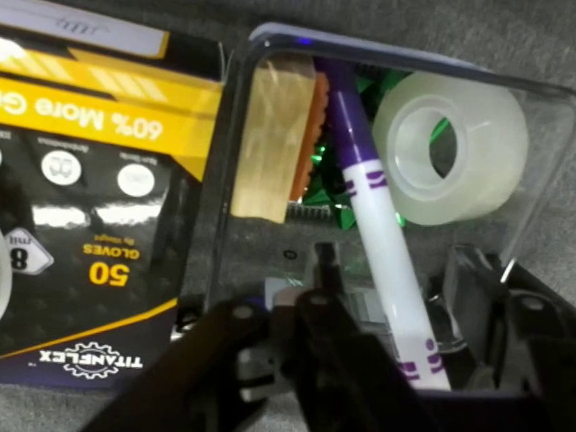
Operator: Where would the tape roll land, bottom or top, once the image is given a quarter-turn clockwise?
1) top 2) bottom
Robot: 2) bottom
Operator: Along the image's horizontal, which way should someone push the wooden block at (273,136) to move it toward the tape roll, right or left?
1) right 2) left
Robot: 1) right
